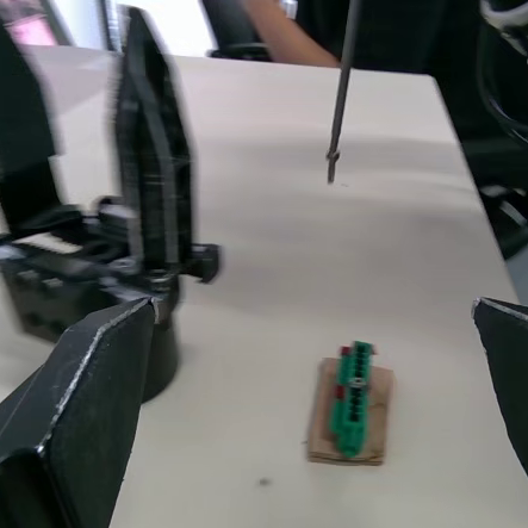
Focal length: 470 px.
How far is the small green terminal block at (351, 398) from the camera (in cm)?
18.8
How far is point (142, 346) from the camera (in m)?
0.09
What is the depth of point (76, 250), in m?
0.16
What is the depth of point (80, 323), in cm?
7.7
